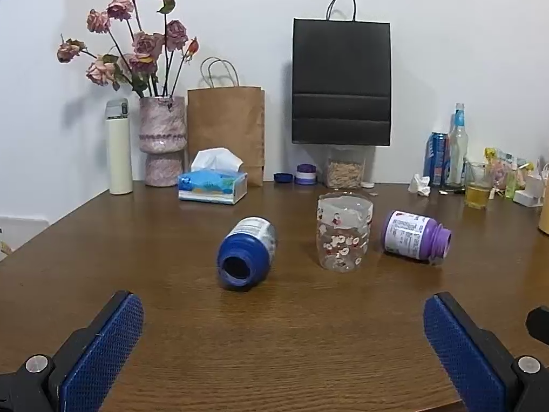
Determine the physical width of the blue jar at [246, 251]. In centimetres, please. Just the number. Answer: 6.2
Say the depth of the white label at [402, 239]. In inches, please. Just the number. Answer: 17.7
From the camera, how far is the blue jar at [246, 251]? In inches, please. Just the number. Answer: 14.2
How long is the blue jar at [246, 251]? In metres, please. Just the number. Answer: 0.091
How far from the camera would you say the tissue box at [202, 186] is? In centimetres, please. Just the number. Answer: 70.3
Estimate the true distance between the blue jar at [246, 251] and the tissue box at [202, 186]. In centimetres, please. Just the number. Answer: 37.7
